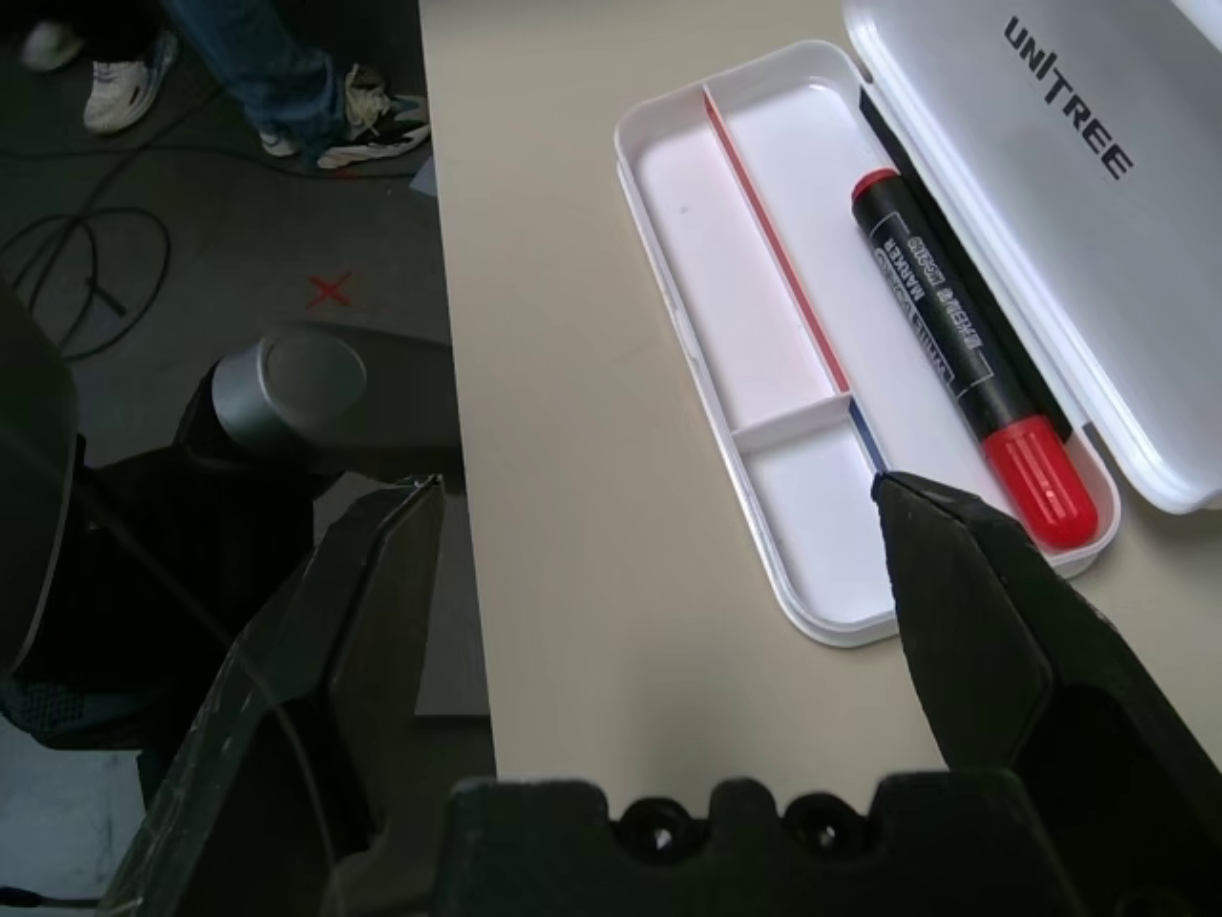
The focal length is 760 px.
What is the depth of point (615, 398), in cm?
24.0
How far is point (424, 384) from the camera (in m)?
0.46
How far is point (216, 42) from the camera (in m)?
1.18
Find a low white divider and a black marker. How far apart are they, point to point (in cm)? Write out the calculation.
Low white divider: at (795, 419), depth ≈ 21.1 cm
Black marker: at (948, 318), depth ≈ 20.7 cm
Offset in the image plane ≈ 5.0 cm
Depth offset = 21.1 - 20.7 = 0.4 cm
Straight-line distance = √(offset in the image plane² + depth offset²) = √(5.0² + 0.4²) = 5.0 cm
